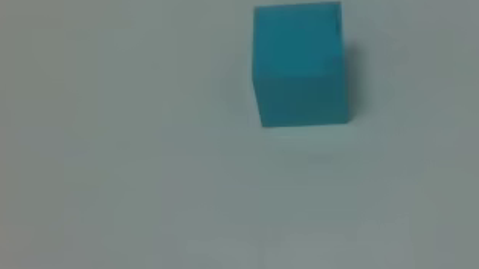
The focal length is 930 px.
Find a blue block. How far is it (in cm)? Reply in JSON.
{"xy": [298, 40], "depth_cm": 38.2}
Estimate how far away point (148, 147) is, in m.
0.402
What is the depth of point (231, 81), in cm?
42.2
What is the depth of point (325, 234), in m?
0.373
